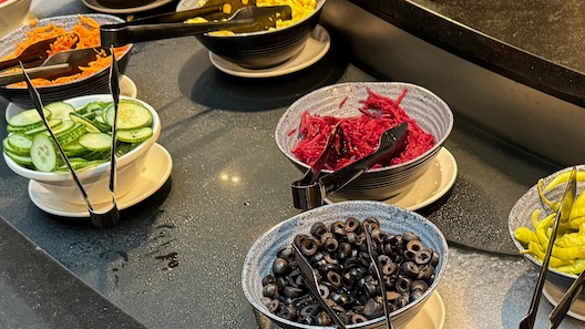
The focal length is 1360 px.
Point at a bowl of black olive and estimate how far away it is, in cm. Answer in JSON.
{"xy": [344, 266], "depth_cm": 140.8}
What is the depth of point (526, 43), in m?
1.629
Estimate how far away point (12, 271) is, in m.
1.306
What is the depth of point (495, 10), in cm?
170.6
